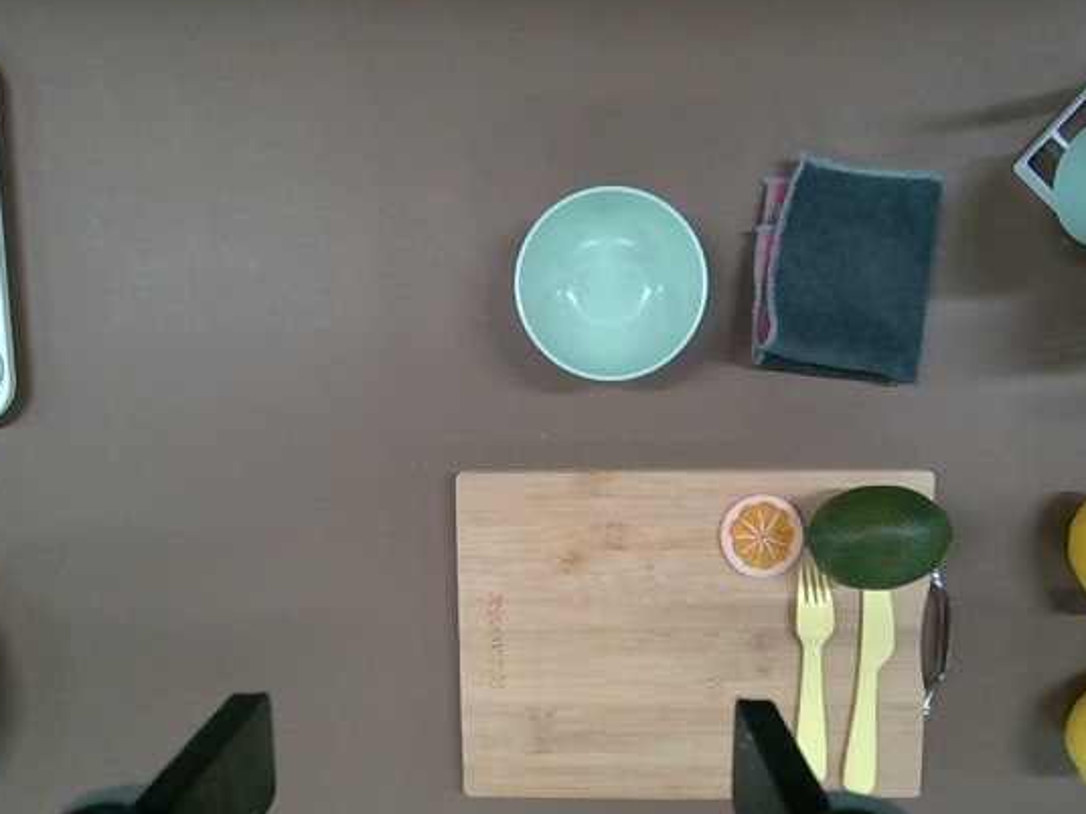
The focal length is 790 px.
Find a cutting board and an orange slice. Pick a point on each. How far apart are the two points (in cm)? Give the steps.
Cutting board: pixel (612, 640), depth ≈ 55.0 cm
Orange slice: pixel (762, 531), depth ≈ 53.4 cm
Difference in the image plane ≈ 12.8 cm
Depth difference = 55.0 - 53.4 = 1.6 cm
Total distance = √(difference in the image plane² + depth difference²) = √(12.8² + 1.6²) = 12.9 cm
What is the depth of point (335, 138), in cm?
53.6
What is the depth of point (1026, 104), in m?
0.519
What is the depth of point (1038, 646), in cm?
55.4
